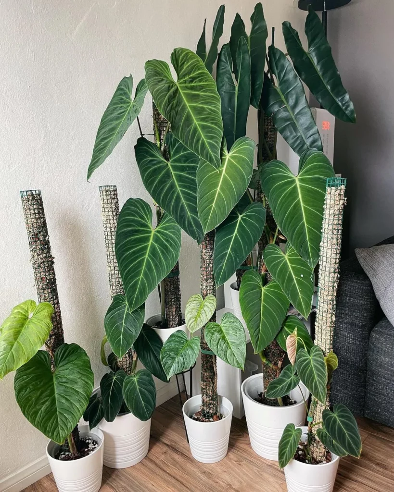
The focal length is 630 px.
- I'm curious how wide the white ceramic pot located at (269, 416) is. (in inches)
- roughly 7.2 in
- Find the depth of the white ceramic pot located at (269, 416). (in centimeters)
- roughly 189.9 cm
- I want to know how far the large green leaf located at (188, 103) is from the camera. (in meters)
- roughly 1.614 m
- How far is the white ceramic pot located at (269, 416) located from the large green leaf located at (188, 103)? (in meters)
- roughly 0.958 m
